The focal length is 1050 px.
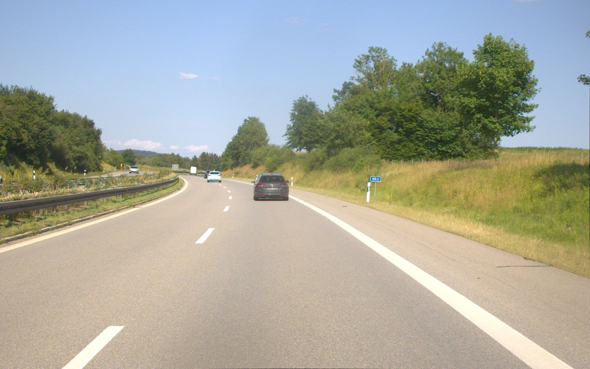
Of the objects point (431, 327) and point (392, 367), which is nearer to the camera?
point (392, 367)

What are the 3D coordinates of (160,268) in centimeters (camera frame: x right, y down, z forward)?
(-213, 139, 1687)

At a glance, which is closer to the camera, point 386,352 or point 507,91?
point 386,352

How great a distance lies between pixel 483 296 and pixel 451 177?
46.1 metres

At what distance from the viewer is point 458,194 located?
50.8 metres

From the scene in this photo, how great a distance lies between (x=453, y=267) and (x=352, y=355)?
866cm

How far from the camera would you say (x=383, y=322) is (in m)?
10.8

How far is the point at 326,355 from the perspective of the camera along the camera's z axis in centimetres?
893

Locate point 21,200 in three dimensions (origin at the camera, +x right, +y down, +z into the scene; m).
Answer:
(-6.98, 0.51, 27.09)

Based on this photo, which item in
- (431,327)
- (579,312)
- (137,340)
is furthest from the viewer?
(579,312)

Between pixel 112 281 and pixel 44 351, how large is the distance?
18.8 feet

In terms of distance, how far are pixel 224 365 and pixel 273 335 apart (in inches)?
59.8

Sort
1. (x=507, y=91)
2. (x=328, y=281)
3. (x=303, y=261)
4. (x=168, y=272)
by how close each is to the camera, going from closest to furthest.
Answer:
1. (x=328, y=281)
2. (x=168, y=272)
3. (x=303, y=261)
4. (x=507, y=91)

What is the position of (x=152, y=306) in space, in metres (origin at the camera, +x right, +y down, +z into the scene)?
(-1.62, 1.44, 12.15)

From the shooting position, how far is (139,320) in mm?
10985

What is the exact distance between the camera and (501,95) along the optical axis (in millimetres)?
58440

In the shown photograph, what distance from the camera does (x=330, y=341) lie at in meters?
9.63

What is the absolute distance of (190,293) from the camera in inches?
529

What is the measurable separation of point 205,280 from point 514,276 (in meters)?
4.62

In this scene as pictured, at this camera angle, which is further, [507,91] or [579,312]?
[507,91]

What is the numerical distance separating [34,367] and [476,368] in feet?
11.5

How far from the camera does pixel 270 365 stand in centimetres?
836

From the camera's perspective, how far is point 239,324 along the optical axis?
424 inches
